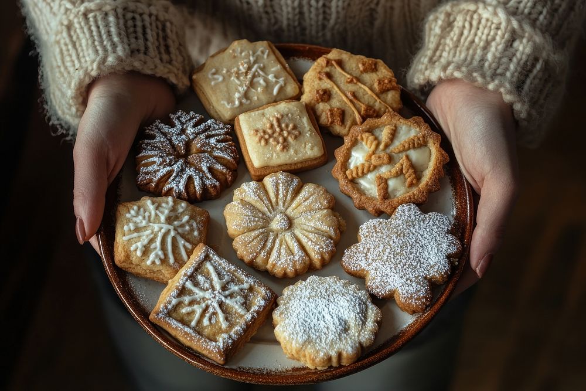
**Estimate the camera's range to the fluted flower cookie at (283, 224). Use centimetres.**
Around 61.6 centimetres.

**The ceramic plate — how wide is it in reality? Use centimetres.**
Around 24.7 centimetres.

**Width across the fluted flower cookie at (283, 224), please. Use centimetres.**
Around 8.3 centimetres.

